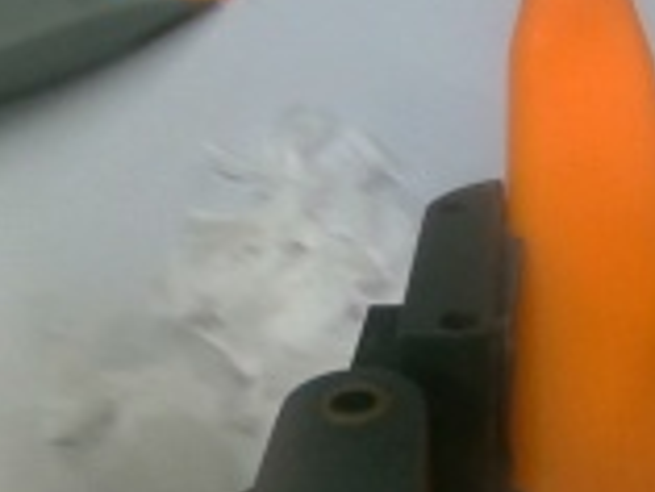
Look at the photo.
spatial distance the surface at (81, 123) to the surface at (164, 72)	3.0 cm
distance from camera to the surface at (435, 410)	7.8 cm
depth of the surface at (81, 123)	30.5 cm
